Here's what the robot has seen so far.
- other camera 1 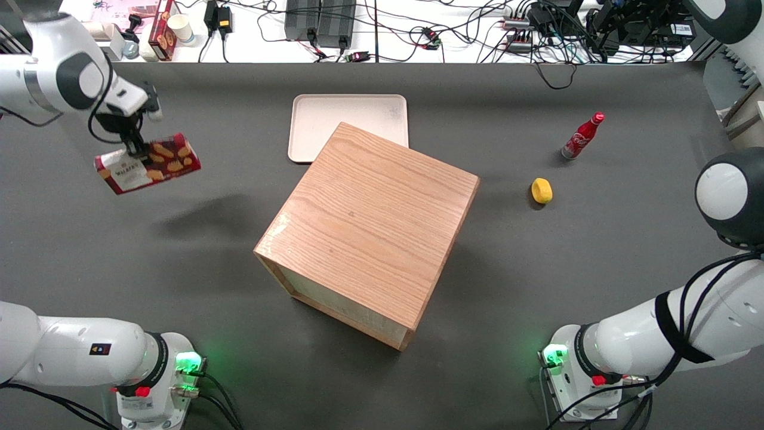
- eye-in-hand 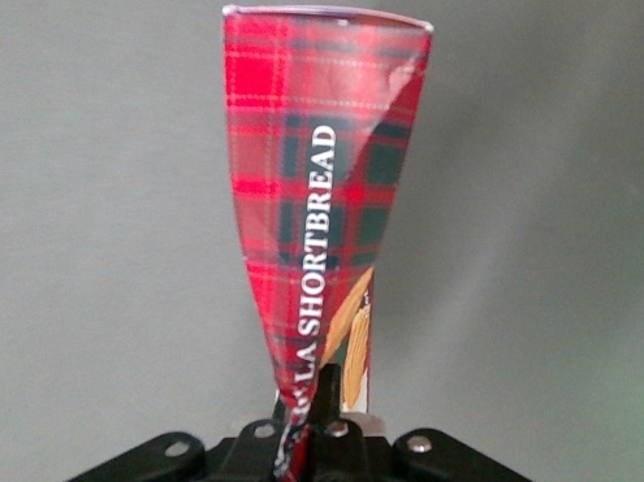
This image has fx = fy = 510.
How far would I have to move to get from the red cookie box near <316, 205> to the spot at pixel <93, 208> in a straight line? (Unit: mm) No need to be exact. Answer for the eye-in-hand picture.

265

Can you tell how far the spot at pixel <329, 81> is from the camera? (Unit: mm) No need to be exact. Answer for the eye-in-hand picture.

99

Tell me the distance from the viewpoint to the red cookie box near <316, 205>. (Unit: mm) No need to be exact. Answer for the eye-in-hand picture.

105

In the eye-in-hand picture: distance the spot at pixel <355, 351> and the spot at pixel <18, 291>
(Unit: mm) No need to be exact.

266

